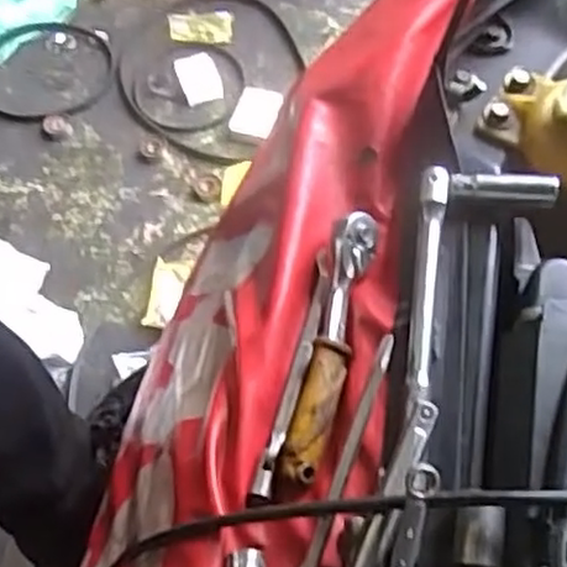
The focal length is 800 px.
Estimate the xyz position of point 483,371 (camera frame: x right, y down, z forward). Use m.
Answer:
(0.117, 0.051, 0.455)

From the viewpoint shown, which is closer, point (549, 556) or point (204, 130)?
point (549, 556)

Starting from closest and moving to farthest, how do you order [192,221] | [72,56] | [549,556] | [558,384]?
[549,556]
[558,384]
[192,221]
[72,56]

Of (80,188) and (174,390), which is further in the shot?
(80,188)

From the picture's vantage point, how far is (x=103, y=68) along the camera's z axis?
1.90m

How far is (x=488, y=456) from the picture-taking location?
0.42 metres

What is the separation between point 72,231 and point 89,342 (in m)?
0.26

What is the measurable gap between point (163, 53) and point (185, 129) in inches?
8.68

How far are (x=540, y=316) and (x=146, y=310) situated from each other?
4.066 feet

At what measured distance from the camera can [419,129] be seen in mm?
527

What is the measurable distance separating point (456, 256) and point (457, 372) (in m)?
0.08

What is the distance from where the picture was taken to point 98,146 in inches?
71.25

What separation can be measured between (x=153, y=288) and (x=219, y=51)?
62.2cm

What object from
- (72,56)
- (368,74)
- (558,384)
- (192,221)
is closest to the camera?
(558,384)

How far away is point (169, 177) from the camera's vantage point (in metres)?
1.78

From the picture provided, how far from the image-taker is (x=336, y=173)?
551 mm

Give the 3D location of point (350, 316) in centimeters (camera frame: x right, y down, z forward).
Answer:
(4.2, 2.1, 49.3)

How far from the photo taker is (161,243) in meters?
1.70

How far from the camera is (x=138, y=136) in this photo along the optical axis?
5.983 ft

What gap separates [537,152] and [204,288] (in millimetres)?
299

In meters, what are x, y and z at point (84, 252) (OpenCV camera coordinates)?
(-0.415, -0.062, 1.718)

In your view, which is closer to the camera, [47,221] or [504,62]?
[504,62]

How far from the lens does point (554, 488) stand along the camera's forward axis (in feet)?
1.23
